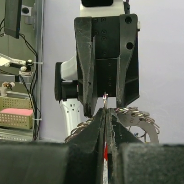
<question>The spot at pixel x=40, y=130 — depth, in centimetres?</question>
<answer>About 89.2 centimetres.</answer>
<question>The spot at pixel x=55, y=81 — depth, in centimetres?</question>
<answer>About 58.2 centimetres.</answer>
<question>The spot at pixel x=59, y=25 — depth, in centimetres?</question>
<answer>About 73.9 centimetres.</answer>
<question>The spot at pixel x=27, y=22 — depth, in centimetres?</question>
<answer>About 73.4 centimetres.</answer>
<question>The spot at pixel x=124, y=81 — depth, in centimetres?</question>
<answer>About 17.4 centimetres.</answer>
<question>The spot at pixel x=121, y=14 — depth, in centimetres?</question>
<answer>About 22.7 centimetres.</answer>
